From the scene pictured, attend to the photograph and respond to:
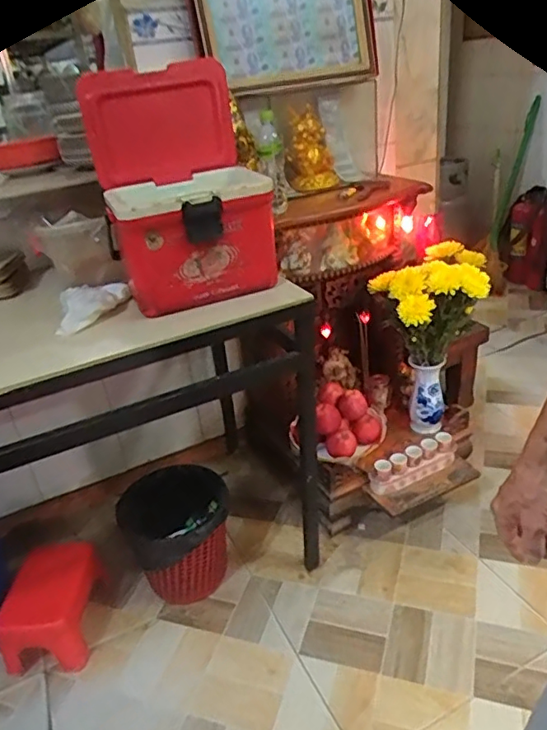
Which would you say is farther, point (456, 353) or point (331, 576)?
point (456, 353)

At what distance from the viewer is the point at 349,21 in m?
1.404

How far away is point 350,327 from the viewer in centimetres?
171.3

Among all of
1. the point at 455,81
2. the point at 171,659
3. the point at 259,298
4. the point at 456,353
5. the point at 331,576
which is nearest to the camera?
the point at 259,298

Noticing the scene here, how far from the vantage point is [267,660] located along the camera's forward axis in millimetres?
1174

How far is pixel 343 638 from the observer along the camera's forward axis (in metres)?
1.198

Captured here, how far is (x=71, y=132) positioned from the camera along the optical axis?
135.3 centimetres

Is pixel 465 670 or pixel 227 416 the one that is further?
pixel 227 416

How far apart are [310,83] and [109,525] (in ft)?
4.188

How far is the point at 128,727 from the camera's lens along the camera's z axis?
1.097m

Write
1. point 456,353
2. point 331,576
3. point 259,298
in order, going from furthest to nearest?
point 456,353 > point 331,576 > point 259,298

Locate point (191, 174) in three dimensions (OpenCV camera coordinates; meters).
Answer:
(-0.158, -0.369, 1.104)

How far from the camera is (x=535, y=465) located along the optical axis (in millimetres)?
540

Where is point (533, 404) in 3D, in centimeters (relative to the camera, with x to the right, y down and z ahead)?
(84.8, 12.8, 186.2)

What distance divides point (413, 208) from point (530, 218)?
4.215 feet

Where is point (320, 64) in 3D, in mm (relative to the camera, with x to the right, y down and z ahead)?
(115, -731, 1389)

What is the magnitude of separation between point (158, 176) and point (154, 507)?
727 millimetres

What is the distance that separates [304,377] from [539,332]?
1424mm

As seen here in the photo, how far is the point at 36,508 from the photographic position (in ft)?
5.177

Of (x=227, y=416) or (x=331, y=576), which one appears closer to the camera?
(x=331, y=576)

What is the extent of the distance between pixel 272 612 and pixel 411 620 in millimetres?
302

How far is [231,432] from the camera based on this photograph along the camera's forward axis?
175.1 centimetres

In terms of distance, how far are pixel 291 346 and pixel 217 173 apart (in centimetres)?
36.4
